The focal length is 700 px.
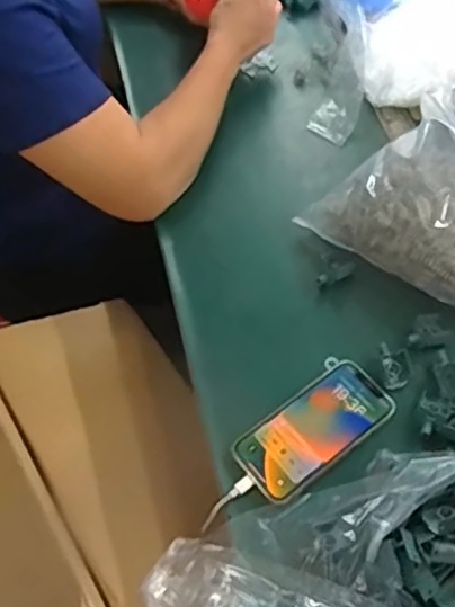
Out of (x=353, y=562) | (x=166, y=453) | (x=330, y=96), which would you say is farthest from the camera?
(x=330, y=96)

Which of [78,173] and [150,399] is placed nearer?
[78,173]

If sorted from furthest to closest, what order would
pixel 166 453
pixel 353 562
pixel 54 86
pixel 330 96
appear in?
1. pixel 330 96
2. pixel 166 453
3. pixel 54 86
4. pixel 353 562

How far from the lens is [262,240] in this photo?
0.774 m

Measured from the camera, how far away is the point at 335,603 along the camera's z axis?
1.728ft

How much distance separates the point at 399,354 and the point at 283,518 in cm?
19.3

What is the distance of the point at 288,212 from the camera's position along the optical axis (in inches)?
31.32

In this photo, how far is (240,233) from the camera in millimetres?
782

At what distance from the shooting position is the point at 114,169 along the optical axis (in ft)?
2.348

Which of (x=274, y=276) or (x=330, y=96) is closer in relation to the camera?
(x=274, y=276)

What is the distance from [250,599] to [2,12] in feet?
1.833

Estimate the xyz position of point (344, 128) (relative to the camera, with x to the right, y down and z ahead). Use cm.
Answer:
(14.4, -21.6, 85.0)

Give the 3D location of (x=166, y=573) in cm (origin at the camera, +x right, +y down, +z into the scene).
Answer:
(-4.8, 21.6, 56.7)

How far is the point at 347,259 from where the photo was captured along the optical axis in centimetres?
74.4

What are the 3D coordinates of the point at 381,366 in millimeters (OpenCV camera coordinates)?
(149, 61, 662)

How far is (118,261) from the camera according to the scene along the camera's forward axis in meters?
0.933

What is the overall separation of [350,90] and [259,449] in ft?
1.567

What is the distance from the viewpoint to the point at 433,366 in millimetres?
651

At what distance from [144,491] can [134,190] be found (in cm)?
32.4

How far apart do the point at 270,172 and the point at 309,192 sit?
52 millimetres

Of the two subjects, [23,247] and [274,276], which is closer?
[274,276]

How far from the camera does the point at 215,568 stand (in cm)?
58.2

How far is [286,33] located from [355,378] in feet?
1.867
